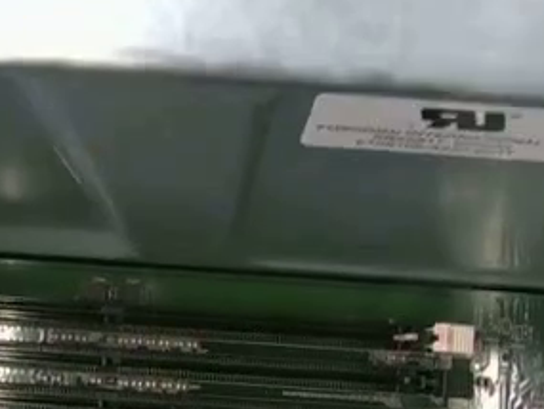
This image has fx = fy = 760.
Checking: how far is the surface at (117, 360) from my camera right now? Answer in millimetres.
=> The surface at (117, 360) has a depth from the camera of 177 mm.
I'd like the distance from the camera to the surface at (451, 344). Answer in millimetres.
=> The surface at (451, 344) sits 171 mm from the camera.
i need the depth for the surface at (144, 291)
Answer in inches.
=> The surface at (144, 291) has a depth from the camera of 7 in.
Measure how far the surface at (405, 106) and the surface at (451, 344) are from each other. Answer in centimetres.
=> The Euclidean distance from the surface at (405, 106) to the surface at (451, 344) measures 11 cm.
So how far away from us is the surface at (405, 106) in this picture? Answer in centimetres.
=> Looking through the camera, the surface at (405, 106) is about 8 cm away.
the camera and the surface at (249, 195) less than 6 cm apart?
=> Nope.
